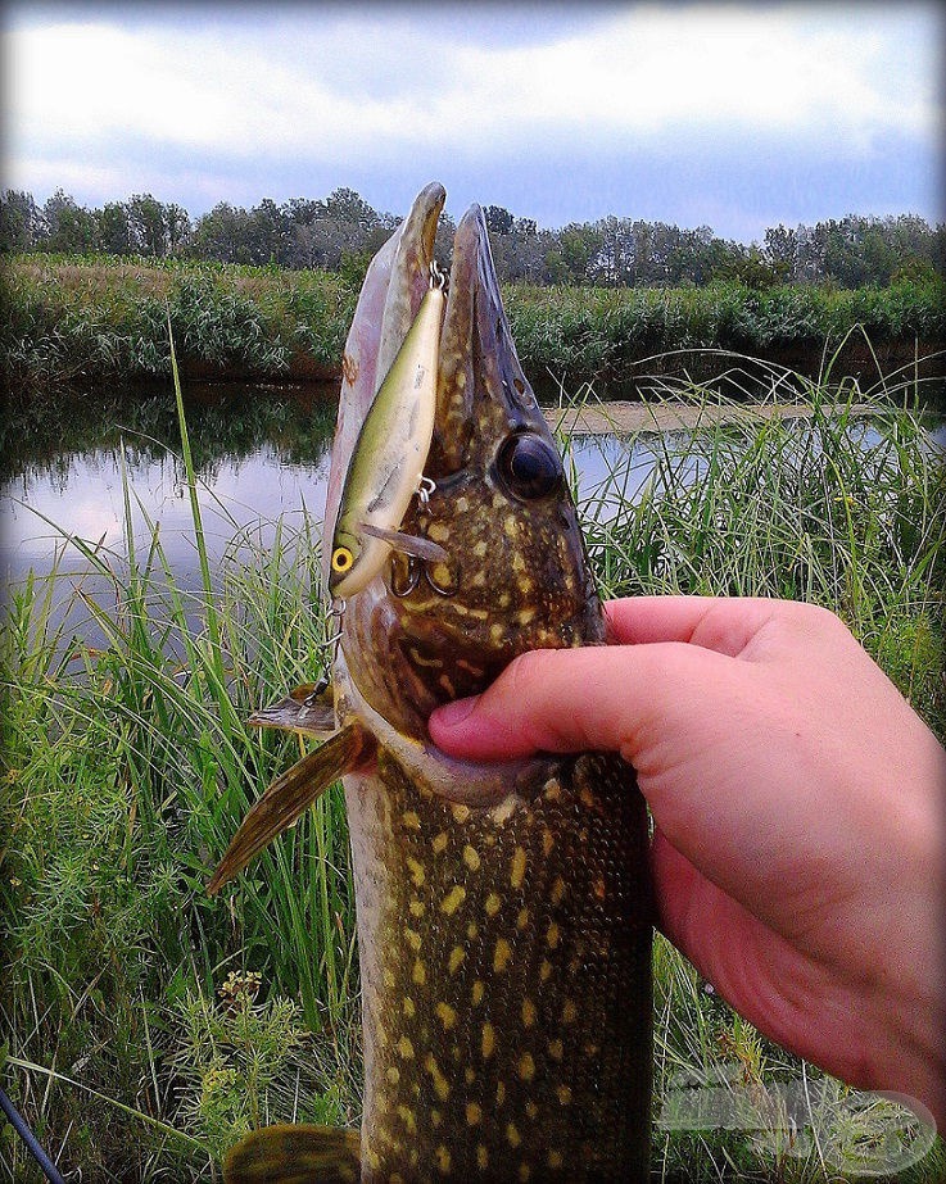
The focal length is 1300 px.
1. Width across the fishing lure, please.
About 16 mm.
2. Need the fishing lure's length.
About 76 mm.
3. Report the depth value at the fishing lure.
About 294 mm.
